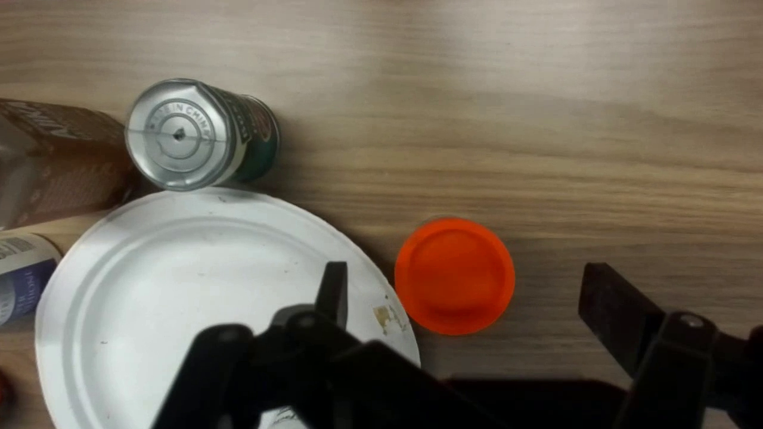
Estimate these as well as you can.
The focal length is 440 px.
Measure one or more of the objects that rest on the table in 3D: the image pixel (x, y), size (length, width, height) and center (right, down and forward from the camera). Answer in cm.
- green silver can: [182, 134]; [4.5, 4.3, 6.5]; [-7.7, -3.7, 20.7] cm

